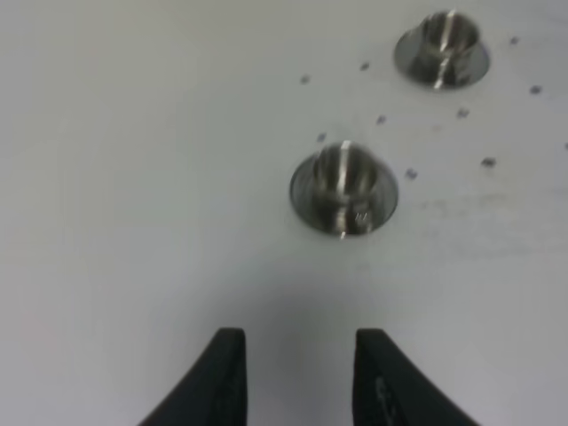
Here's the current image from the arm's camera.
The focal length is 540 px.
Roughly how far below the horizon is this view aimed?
approx. 58 degrees
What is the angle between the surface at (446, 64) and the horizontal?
approx. 45 degrees
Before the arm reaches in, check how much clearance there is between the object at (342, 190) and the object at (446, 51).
approx. 12 cm
